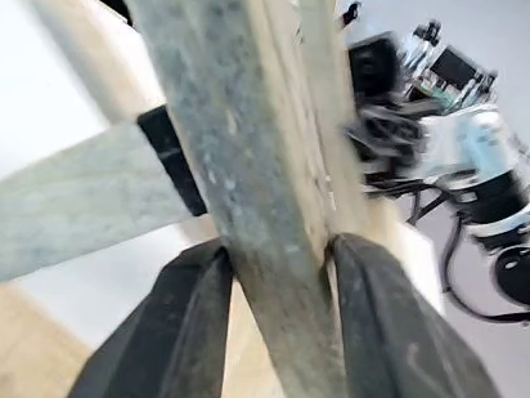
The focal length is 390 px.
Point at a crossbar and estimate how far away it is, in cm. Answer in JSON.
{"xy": [30, 211], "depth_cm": 11.3}
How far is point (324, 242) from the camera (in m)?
0.093
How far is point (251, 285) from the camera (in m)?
0.092
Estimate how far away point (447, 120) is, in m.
0.335
